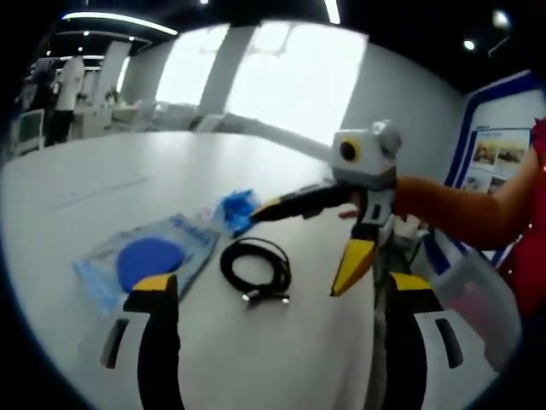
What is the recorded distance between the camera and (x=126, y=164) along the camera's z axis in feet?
1.28

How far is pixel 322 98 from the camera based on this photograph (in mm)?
2037

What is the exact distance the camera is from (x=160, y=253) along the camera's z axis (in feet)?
0.66

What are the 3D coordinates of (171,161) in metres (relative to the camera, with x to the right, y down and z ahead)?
(-0.371, -0.132, 0.526)

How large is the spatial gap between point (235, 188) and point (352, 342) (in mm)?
455

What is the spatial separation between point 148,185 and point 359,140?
0.43 m

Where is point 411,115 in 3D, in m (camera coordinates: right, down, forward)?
(1.640, -1.048, 1.630)

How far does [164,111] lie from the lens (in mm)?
1905

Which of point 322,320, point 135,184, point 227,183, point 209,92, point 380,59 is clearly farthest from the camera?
point 209,92

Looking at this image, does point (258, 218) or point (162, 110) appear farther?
point (162, 110)

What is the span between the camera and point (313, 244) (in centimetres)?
37.1

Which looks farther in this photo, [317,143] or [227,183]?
[317,143]

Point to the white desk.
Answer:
(93, 184)

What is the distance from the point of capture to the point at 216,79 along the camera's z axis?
2430 mm

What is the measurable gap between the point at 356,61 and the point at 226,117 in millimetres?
2094

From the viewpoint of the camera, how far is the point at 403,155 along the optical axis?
182.7cm

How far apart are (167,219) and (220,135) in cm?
121.5

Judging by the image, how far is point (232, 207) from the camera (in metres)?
0.35
